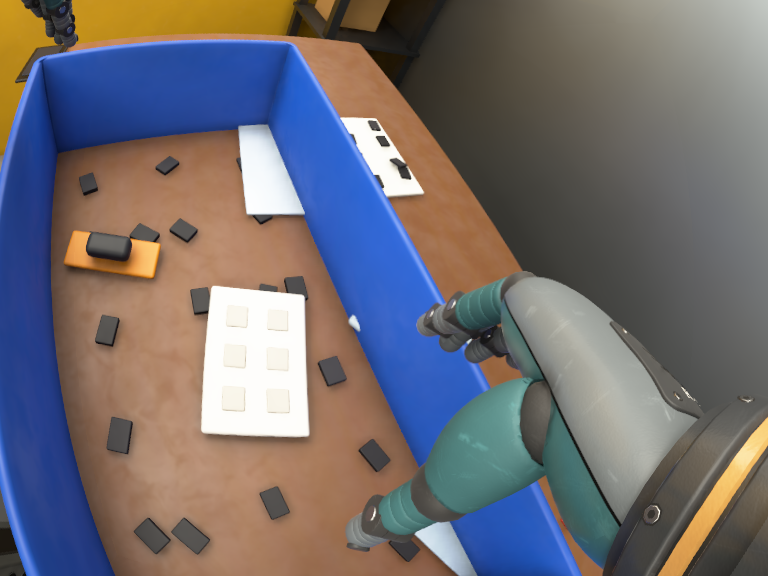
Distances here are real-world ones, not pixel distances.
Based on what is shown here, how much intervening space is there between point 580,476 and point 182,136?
69.3cm

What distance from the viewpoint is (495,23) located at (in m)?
1.066

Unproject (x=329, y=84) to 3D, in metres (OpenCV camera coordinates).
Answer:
(-0.124, -0.461, 0.809)

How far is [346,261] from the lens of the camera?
19.59 inches

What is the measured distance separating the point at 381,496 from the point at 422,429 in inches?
12.17

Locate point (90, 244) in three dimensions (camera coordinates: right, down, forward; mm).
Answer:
(-351, -52, 380)

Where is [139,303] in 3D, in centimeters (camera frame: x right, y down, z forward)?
(-29.6, 1.9, 41.5)

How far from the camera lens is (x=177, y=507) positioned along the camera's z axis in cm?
32.4

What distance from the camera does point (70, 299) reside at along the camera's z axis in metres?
0.376

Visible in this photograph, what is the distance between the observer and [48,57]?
325 mm

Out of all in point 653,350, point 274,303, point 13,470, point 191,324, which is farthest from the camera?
point 653,350

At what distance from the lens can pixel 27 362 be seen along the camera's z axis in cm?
24.5

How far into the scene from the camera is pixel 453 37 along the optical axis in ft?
4.023

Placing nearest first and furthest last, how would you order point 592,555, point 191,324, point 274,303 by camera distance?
point 592,555, point 191,324, point 274,303

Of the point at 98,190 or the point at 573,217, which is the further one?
the point at 573,217

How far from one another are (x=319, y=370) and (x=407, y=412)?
0.387 feet

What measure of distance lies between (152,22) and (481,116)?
129.7 cm

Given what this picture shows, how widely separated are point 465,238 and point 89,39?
154.4 centimetres

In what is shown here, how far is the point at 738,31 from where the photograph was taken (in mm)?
498

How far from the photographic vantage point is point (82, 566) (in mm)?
197

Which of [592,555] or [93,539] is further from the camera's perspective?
[93,539]

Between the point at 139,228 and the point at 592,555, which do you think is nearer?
the point at 592,555

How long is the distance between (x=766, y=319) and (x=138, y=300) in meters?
1.209
